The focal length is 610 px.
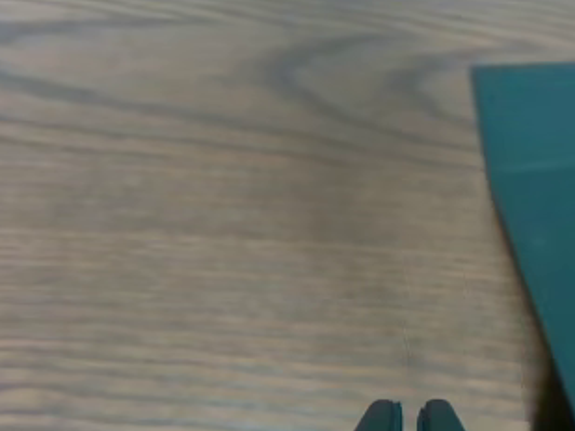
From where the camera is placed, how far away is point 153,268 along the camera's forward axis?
0.37 meters

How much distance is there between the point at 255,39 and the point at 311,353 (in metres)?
0.21

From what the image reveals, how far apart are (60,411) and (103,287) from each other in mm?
69

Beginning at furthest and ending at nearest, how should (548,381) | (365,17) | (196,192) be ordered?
(365,17) > (196,192) > (548,381)

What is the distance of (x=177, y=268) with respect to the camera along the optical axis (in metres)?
0.37

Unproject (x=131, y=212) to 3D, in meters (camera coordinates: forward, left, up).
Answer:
(0.379, 0.089, 0.002)

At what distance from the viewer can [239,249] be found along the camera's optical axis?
369 millimetres

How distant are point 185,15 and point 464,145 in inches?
7.97

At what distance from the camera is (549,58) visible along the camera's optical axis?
1.299 feet

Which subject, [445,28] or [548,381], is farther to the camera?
[445,28]

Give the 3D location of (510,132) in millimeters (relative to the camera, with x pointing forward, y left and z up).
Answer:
(380, -147, 55)

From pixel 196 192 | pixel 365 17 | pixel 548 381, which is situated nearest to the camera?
pixel 548 381

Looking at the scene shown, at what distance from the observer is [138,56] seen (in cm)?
40.9

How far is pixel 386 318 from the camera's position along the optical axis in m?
0.35

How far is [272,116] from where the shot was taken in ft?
1.29

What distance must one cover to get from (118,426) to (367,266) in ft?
0.53

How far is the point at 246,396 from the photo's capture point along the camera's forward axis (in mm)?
345

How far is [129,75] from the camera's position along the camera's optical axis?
1.331 ft

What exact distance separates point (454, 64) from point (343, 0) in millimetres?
88

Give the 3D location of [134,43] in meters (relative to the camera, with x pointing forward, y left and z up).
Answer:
(0.412, 0.095, 0.110)

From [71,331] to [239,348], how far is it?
0.09m

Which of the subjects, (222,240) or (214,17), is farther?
(214,17)
